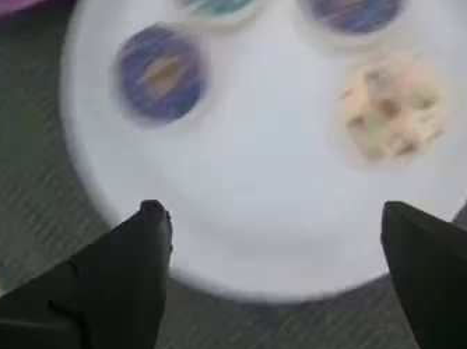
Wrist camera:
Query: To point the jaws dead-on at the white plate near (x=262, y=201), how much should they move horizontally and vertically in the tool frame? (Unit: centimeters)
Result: right: 0.2, then down: 4.9
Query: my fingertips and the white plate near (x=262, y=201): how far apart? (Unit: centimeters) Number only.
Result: 11.6
